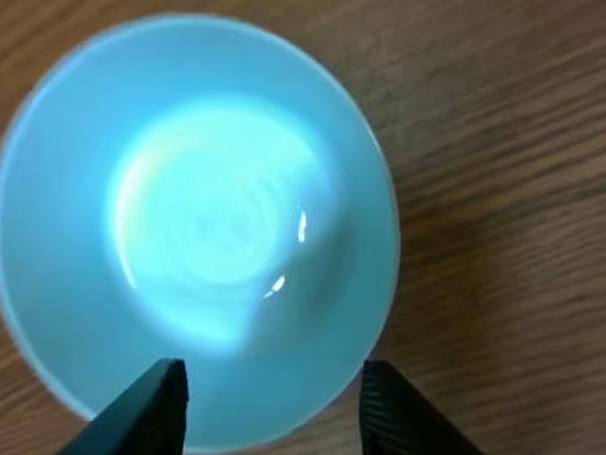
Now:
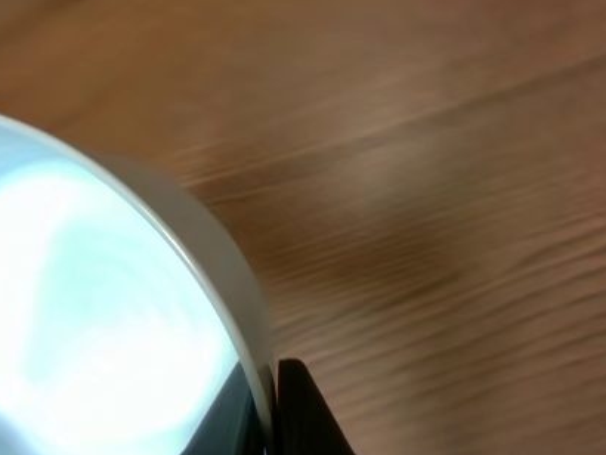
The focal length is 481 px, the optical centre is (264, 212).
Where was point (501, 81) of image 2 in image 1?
[584, 166]
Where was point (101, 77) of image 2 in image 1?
out of view
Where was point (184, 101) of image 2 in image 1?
hidden
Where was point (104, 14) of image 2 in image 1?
out of view
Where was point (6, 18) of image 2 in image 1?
out of view
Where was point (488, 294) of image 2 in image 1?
out of view
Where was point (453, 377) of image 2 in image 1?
out of view
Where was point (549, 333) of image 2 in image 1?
out of view
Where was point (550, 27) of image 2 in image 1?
out of view
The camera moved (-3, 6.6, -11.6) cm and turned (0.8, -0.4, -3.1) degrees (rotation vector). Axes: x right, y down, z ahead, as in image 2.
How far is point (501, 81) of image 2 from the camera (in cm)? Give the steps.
Same point in image 1: (584, 166)
Lens distortion: small
Without the rotation = (584, 166) rotated by (-0.8, 0.4, 3.1) degrees = (590, 190)
Disparity in y = 190 - 81 = 109 px
Pixels from centre = 190 - 212 = -22 px
Depth = (focal length * move down - pixels from centre * move ahead) / disparity = (481 * 6.6 - (-22) * (-11.6)) / 109 = (3174.6 - 255.2) / 109 = 2919.4 / 109 = 26.8 cm
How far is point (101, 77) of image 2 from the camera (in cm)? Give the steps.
Same point in image 1: out of view, so can't triangulate
Estimated depth: about 32.5 cm
